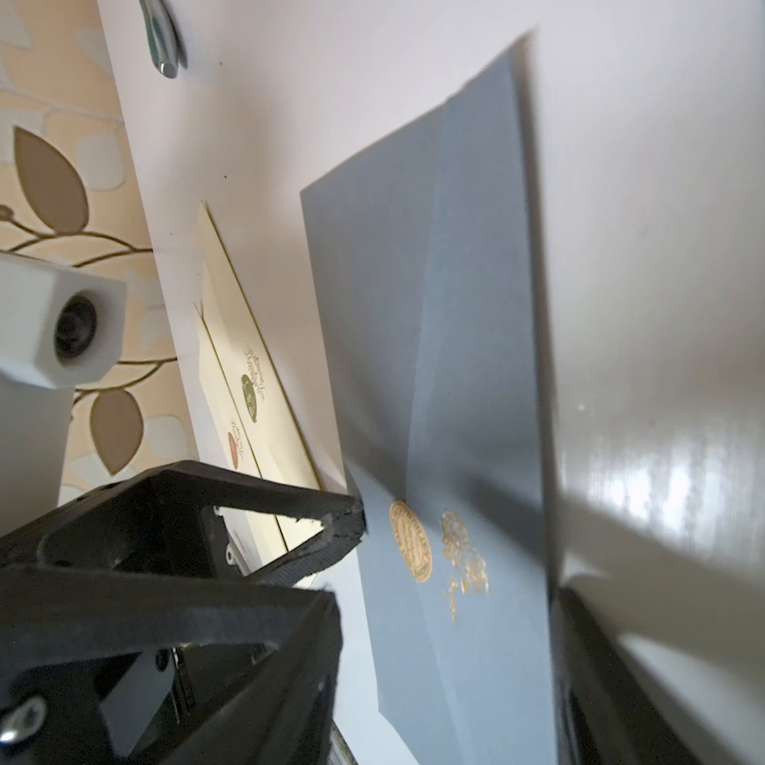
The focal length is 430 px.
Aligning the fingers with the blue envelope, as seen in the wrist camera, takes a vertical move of 7 cm up.
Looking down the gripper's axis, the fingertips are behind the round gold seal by 4 cm.
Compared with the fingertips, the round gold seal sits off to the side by 1 cm left.
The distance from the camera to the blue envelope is 10 cm.
